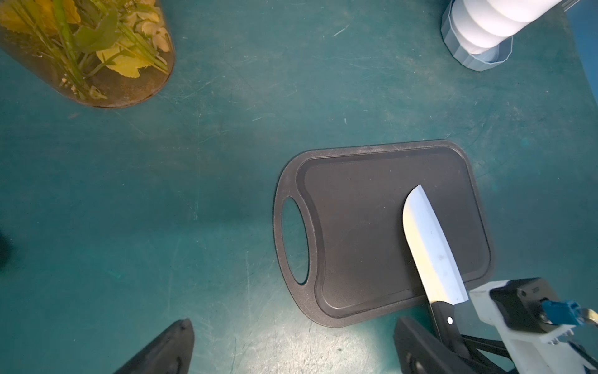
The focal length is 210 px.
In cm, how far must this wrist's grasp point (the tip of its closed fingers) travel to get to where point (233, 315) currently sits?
15.8

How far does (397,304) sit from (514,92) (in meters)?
0.401

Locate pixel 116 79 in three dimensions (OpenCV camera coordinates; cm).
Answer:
(-18.4, -11.4, 21.5)

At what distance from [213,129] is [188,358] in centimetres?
21.6

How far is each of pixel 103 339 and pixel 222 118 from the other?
9.41 inches

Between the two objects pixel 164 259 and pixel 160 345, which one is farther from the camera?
pixel 164 259

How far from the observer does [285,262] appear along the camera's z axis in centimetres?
24.0

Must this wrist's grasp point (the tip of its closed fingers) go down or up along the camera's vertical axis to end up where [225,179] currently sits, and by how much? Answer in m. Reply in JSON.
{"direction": "up", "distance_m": 0.069}

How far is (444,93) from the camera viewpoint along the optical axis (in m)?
0.329

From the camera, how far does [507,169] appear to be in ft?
1.087

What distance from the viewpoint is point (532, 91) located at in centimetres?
37.2

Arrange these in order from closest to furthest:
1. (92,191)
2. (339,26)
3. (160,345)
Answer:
1. (160,345)
2. (92,191)
3. (339,26)

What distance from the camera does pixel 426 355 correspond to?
0.076m

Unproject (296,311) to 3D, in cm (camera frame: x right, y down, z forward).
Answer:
(0.0, 12.0, 23.5)

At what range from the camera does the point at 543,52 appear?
0.394 m

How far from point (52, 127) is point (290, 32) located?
293 millimetres

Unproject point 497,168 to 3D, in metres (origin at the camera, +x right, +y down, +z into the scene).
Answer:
(0.317, -0.042, 0.328)

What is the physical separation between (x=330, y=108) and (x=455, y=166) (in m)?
0.204

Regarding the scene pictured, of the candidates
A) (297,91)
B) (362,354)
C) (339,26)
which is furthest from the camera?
(339,26)

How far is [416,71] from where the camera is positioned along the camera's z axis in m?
0.324

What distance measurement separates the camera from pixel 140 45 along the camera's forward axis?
0.205 metres

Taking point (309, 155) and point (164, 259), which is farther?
point (309, 155)

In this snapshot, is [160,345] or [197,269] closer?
[160,345]

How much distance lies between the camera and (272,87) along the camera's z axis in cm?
27.1

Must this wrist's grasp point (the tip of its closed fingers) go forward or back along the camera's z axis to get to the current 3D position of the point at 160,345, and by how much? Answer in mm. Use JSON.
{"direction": "back", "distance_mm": 21}

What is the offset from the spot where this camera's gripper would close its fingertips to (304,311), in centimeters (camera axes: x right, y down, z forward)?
(0.9, 7.1, 14.1)

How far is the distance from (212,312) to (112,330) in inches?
3.56
